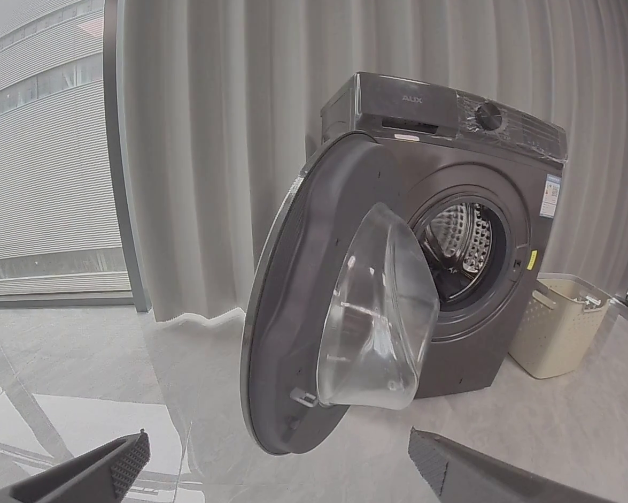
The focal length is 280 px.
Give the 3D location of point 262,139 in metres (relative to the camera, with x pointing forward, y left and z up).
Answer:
(0.975, 0.178, 0.410)

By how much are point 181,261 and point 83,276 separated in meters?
0.728

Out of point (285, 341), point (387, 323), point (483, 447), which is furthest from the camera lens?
point (483, 447)

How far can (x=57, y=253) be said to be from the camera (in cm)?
112.9

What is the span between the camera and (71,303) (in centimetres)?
117.1

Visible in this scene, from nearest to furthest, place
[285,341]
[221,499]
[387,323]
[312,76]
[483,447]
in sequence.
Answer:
[285,341], [387,323], [221,499], [483,447], [312,76]

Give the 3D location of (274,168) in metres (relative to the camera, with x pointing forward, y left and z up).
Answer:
(1.042, 0.145, 0.319)

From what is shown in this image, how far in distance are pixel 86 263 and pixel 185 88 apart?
3.450 feet

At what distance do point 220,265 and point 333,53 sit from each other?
927 mm

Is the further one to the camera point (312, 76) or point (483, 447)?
point (312, 76)

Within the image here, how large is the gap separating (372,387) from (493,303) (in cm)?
60.8

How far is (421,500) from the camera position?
1.532 ft

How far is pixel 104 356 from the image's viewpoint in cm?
83.4

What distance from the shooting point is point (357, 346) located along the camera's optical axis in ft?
0.886

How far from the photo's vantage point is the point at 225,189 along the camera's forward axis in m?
1.037

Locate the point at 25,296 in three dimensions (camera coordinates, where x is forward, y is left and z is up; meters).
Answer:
(1.135, 1.757, -0.204)

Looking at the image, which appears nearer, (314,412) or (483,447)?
(314,412)

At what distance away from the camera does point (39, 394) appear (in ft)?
1.914

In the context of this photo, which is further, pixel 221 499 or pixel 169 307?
pixel 169 307

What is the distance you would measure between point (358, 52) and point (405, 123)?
594 millimetres

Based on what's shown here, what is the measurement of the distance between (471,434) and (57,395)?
4.392ft

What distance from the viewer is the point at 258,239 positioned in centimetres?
106.9

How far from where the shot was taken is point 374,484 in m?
0.509
